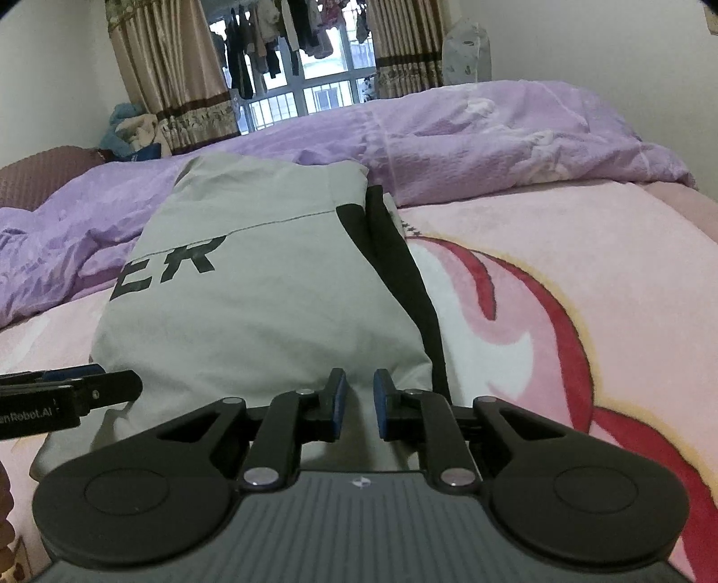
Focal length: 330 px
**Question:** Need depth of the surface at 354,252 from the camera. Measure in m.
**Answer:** 0.213

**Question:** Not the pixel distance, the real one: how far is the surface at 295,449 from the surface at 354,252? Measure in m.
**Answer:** 0.159

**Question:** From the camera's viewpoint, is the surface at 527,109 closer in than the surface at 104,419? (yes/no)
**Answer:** no

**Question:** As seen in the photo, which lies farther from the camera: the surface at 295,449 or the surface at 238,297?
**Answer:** surface at 238,297

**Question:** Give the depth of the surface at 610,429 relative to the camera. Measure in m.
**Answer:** 0.124

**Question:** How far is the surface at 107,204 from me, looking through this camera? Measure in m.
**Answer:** 0.574

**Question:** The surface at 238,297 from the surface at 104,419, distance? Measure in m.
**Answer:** 0.112

